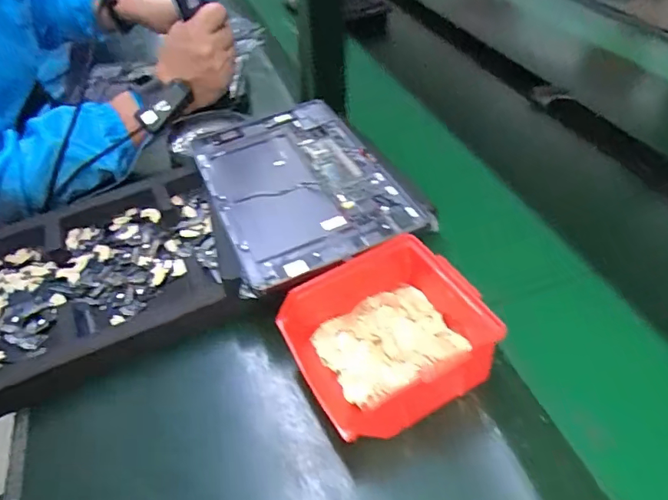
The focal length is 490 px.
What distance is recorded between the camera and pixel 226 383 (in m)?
0.404

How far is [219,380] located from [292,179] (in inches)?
8.40

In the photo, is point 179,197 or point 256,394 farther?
point 179,197

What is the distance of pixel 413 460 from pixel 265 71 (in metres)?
0.688

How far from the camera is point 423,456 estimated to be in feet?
1.171

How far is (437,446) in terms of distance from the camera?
0.360 meters

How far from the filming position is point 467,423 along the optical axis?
365 mm

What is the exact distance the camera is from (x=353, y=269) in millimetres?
401

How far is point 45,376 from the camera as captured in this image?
0.405 meters

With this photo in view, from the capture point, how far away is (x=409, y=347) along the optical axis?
0.392 metres

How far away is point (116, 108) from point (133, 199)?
0.125 metres

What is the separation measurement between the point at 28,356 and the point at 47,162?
246 millimetres

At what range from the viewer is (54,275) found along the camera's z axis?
0.484 meters

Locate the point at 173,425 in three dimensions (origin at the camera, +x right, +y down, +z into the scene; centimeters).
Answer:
(-12.7, 13.9, 39.1)

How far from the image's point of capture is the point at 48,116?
0.557 m

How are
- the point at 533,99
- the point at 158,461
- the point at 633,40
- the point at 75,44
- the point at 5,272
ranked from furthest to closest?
the point at 633,40 → the point at 75,44 → the point at 533,99 → the point at 5,272 → the point at 158,461

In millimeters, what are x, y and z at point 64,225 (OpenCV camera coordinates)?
(-292, -26, 534)

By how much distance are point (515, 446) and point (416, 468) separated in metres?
0.072

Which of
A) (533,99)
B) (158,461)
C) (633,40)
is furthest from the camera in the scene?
(633,40)

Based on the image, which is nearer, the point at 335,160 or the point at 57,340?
the point at 57,340

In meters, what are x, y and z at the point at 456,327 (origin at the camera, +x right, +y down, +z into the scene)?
(0.102, 0.064, 0.410)

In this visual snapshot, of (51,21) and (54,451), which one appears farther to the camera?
(51,21)

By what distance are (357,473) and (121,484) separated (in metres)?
0.179
